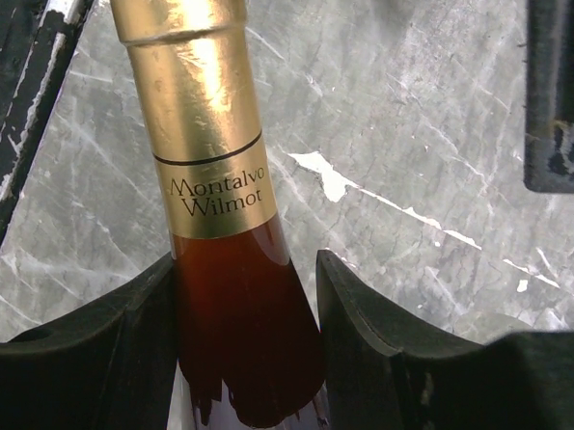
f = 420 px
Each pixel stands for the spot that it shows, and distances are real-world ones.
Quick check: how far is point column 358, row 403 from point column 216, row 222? 4.8 centimetres
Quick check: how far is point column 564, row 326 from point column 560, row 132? 23.3 centimetres
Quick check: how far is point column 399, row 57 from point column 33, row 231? 18.5 centimetres
